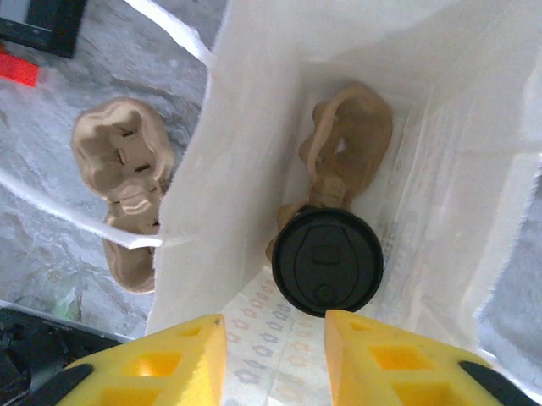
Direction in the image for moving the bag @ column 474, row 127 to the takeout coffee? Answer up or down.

down

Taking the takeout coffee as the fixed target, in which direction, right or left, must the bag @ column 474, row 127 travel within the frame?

left

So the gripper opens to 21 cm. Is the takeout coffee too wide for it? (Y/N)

N

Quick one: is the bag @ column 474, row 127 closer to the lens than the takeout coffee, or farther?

closer

